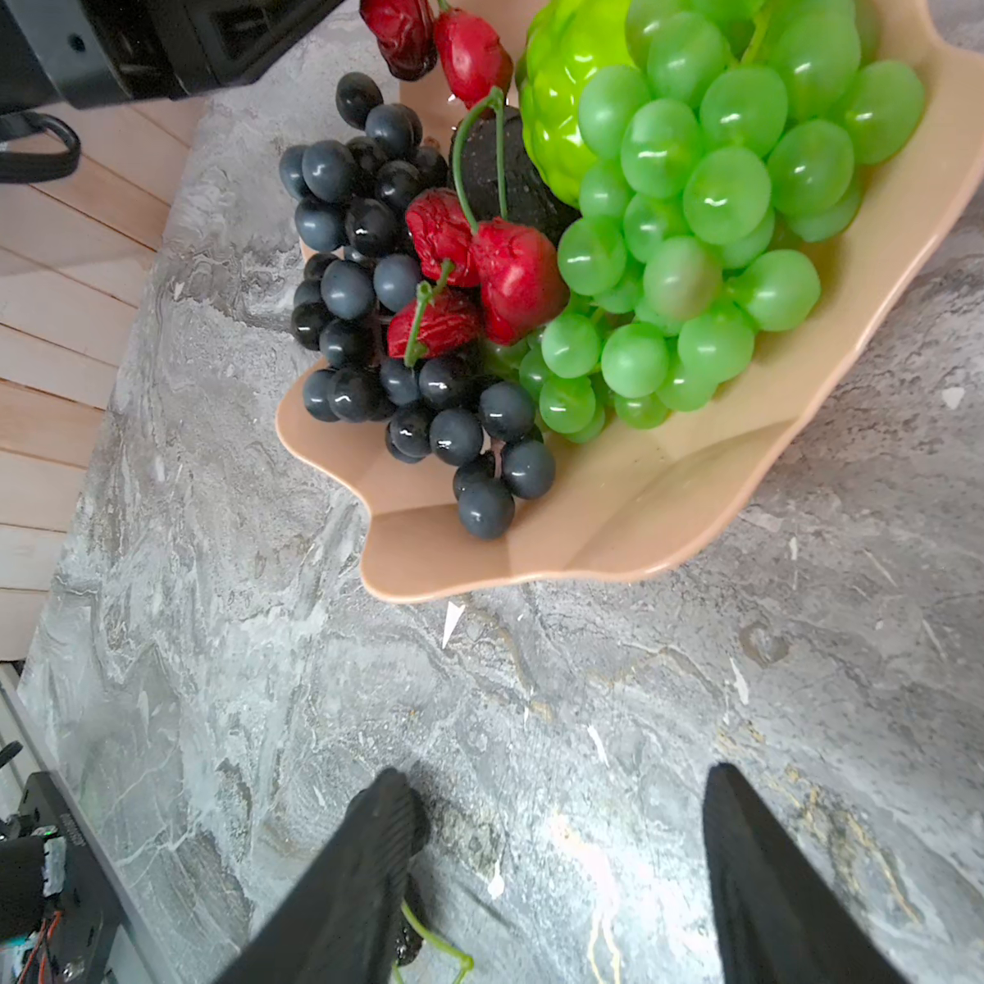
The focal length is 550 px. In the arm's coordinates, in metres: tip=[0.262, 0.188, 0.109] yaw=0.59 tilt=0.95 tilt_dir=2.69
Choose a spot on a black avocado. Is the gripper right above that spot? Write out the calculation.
Black avocado: at (517, 179)
Spot straight below the gripper: (723, 739)
Gap right in the image ≈ -0.037 m
Gap up in the image ≈ 0.176 m
Image right, in the arm's axes = (cos(yaw), sin(yaw)) = (cos(0.59), sin(0.59)) = (0.831, 0.556)
Image up, in the arm's axes = (-sin(yaw), cos(yaw)) = (-0.556, 0.831)
Move = gap right * image right + gap up * image up = -0.037 * (0.831, 0.556) + 0.176 * (-0.556, 0.831) = (-0.129, 0.126) m
Goal = tip + move = (0.262, 0.188) + (-0.129, 0.126) = (0.133, 0.314) m
Length of the move = sqrt((-0.129)^2 + 0.126^2) = 0.180 m
Lined up (within 0.02 m)? 0.180 >= 0.02, so no
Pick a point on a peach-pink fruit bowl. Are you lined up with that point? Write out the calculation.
Peach-pink fruit bowl: at (653, 511)
Spot straight below the gripper: (723, 739)
Gap right in the image ≈ 0.003 m
Gap up in the image ≈ 0.057 m
Image right, in the arm's axes = (cos(yaw), sin(yaw)) = (cos(0.59), sin(0.59)) = (0.831, 0.556)
Image up, in the arm's axes = (-sin(yaw), cos(yaw)) = (-0.556, 0.831)
Move = gap right * image right + gap up * image up = 0.003 * (0.831, 0.556) + 0.057 * (-0.556, 0.831) = (-0.029, 0.049) m
Goal = tip + move = (0.262, 0.188) + (-0.029, 0.049) = (0.233, 0.237) m
Length of the move = sqrt((-0.029)^2 + 0.049^2) = 0.057 m
Lined up (within 0.02 m)? 0.057 >= 0.02, so no
